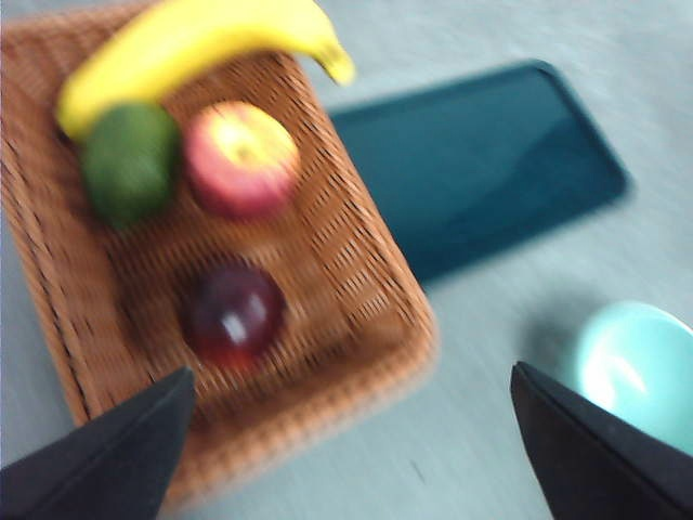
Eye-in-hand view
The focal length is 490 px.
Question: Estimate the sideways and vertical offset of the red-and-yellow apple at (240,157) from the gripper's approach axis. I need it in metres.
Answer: Left: 0.069 m; up: 0.026 m.

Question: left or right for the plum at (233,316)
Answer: Left.

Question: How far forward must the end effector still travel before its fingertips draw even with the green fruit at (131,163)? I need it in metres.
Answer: Approximately 0.187 m.

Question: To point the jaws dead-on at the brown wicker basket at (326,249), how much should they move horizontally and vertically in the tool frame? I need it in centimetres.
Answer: Left: 2.1 cm; down: 4.2 cm.

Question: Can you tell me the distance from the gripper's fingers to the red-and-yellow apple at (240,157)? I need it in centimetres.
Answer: Approximately 20.5 cm.

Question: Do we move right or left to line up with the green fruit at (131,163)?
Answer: Left.

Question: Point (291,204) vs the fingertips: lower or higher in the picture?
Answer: Higher.

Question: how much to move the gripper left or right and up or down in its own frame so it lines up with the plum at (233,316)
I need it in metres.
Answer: Left: 0.066 m; down: 0.050 m.

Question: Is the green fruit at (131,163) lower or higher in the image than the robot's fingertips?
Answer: Higher.

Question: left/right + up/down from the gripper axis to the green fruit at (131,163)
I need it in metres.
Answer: Left: 0.132 m; up: 0.023 m.

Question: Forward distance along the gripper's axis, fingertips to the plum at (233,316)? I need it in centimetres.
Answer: Approximately 13.3 cm.

